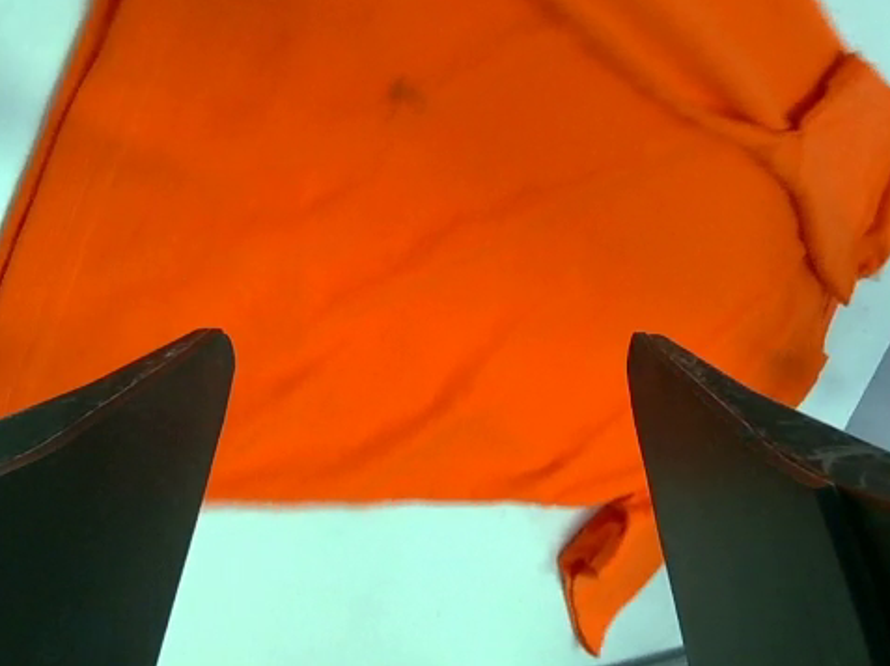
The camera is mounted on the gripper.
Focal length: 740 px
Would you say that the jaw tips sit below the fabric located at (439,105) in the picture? yes
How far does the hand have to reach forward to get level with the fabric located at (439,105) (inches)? approx. 5.3 in
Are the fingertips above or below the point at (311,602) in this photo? above
